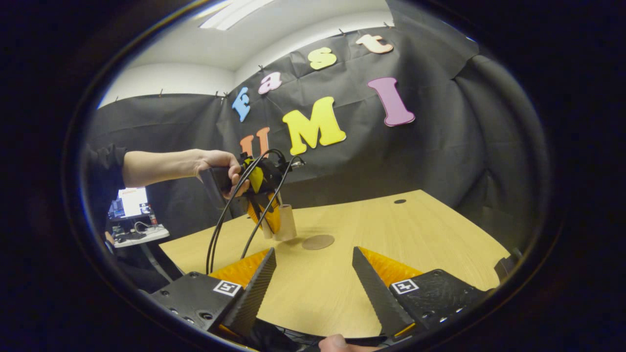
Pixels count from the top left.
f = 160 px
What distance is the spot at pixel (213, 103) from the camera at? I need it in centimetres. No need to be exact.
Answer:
131 cm or so.
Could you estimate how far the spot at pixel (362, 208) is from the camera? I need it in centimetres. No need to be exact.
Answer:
63 cm, roughly.
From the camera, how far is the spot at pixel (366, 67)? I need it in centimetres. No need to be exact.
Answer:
The depth is 63 cm.
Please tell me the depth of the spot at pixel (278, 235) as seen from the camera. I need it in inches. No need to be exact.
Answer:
16 in or so.
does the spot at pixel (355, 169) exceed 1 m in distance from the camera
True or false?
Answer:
False
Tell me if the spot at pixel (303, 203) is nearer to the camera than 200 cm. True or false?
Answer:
True
